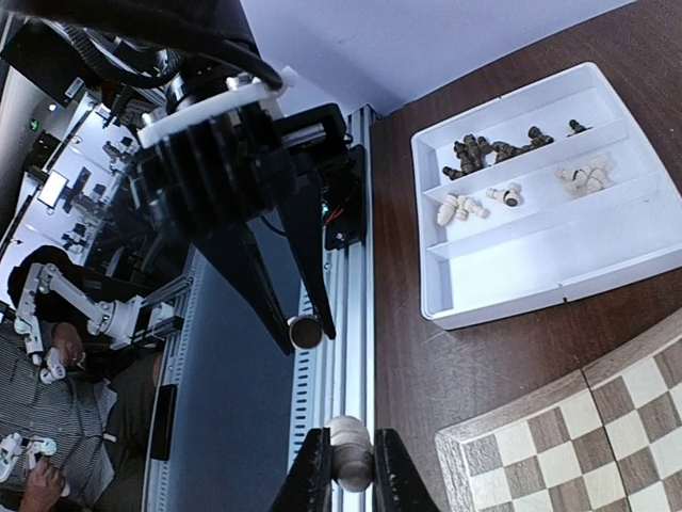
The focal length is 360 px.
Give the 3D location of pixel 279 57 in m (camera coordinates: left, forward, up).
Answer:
(0.122, 0.588, 0.358)

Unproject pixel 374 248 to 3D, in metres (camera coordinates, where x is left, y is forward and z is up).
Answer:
(-0.037, 0.485, 0.007)

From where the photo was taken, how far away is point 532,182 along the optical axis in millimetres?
365

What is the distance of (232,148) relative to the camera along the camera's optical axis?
0.068 metres

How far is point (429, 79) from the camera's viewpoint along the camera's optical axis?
0.593 metres

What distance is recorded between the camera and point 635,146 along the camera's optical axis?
285 millimetres

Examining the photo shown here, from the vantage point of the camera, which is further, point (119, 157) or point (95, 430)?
point (119, 157)

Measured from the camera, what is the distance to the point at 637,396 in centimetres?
19.7

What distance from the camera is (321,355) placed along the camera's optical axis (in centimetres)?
44.9

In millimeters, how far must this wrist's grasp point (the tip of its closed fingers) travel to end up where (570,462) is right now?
231

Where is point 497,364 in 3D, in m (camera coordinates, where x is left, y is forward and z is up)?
(-0.142, 0.311, -0.105)

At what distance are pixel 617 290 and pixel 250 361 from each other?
1.632 feet

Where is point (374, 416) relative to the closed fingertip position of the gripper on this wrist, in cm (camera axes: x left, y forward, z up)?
(-2.9, 27.4, -12.3)

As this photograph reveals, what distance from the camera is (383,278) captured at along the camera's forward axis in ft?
1.483

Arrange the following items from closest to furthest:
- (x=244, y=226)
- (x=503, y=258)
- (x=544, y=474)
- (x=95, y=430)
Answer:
(x=244, y=226), (x=544, y=474), (x=503, y=258), (x=95, y=430)

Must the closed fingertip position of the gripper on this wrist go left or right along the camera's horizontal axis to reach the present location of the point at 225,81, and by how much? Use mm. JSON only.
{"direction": "left", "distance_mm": 57}

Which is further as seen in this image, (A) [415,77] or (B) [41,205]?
(B) [41,205]

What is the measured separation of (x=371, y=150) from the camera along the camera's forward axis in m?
0.596

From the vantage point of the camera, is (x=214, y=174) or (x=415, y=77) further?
(x=415, y=77)

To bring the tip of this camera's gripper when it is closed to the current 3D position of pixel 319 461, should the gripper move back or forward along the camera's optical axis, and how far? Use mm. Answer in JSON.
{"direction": "back", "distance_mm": 19}

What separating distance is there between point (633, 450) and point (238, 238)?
300mm

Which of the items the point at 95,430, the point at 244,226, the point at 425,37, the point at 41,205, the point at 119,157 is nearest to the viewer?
the point at 244,226

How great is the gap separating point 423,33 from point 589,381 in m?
0.556

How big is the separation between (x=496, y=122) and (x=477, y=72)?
0.150 meters

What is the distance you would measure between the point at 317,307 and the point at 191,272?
29.87 inches

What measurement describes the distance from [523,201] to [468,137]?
5.18 inches

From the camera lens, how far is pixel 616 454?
187mm
